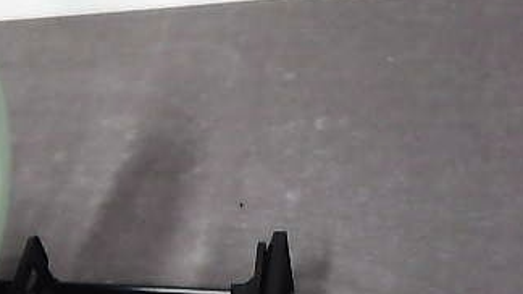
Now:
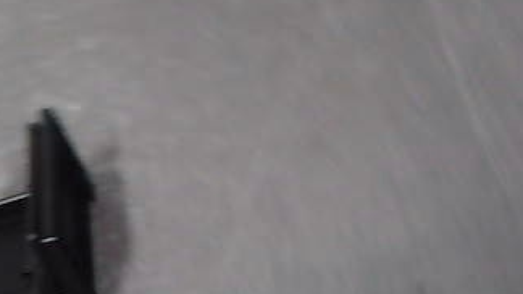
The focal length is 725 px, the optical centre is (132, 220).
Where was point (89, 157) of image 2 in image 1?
[297, 265]
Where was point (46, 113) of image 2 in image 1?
[280, 237]
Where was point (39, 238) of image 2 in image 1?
out of view
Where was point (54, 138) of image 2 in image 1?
[283, 267]
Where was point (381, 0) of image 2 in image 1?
out of view
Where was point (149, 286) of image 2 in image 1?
out of view
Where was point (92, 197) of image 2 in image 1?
out of view
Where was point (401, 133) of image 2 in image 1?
out of view
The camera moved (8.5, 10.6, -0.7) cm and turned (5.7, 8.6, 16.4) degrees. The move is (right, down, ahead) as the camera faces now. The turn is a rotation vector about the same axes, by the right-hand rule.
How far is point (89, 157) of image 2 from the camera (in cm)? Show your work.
In image 1: (297, 265)
Lens distortion: small
Corrected for the turn = (297, 265) rotated by (-5.7, -8.6, -16.4) degrees = (204, 303)
Disparity in y = 303 − 157 = 146 px
Pixels from centre = 303 − 220 = 83 px
Depth = (focal length × move down − pixels from centre × move ahead) / disparity = (725 × 10.6 − 83 × (-0.7)) / 146 = (7685 − (-58.1)) / 146 = 7743.1 / 146 = 53.0 cm
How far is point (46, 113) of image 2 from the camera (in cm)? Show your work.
In image 1: (280, 237)
Lens distortion: small
Corrected for the turn = (280, 237) rotated by (-5.7, -8.6, -16.4) degrees = (180, 281)
Disparity in y = 281 − 113 = 168 px
Pixels from centre = 281 − 220 = 61 px
Depth = (focal length × move down − pixels from centre × move ahead) / disparity = (725 × 10.6 − 61 × (-0.7)) / 168 = (7685 − (-42.7)) / 168 = 7727.7 / 168 = 46.0 cm
